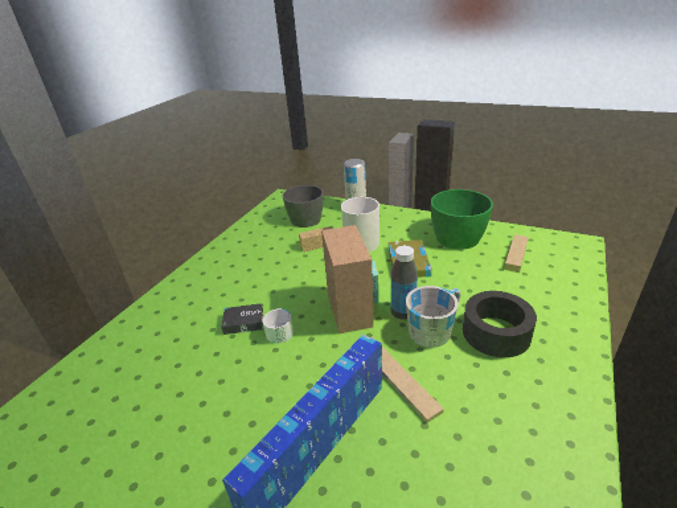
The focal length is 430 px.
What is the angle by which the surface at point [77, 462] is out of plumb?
90 deg.
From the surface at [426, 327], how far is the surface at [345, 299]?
13.8 cm.
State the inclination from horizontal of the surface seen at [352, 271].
90 deg.
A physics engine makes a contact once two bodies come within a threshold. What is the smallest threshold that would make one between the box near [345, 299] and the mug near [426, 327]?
5.5 cm.
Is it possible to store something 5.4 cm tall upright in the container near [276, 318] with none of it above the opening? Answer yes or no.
No.
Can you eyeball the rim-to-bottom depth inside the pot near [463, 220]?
8.5 cm.
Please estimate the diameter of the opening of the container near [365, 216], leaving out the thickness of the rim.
7.9 cm.
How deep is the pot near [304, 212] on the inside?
7.1 cm.
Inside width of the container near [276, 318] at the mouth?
4.6 cm.
